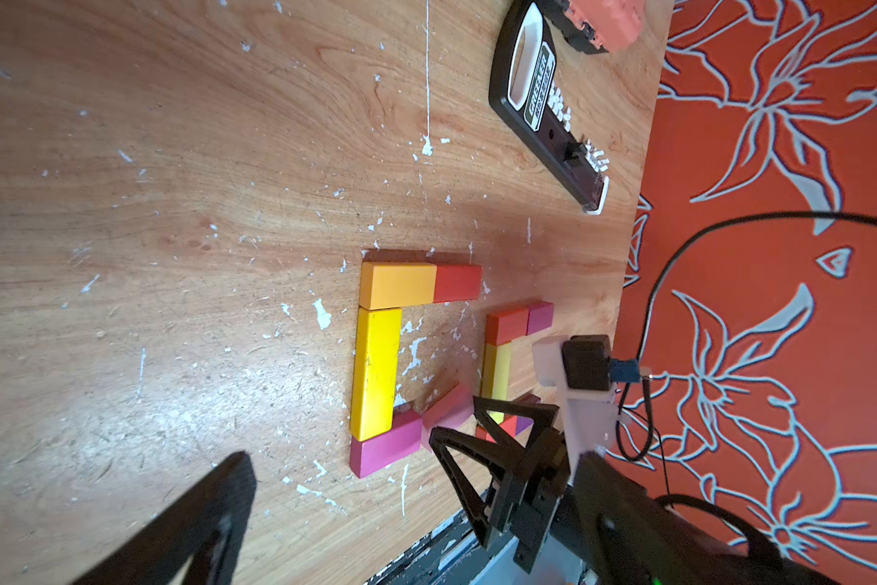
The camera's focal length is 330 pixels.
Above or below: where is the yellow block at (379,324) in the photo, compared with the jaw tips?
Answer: above
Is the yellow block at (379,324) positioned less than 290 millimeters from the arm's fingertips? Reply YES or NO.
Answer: YES
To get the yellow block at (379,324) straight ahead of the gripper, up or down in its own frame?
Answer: down
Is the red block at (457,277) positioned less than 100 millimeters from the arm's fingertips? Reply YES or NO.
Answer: NO
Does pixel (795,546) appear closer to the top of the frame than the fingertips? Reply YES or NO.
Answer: NO
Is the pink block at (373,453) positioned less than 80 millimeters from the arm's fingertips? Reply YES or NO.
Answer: NO
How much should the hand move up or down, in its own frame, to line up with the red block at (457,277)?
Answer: down: 34 millimeters
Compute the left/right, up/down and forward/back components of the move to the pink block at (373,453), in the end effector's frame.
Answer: left: 29 millimeters, down: 131 millimeters, forward: 104 millimeters
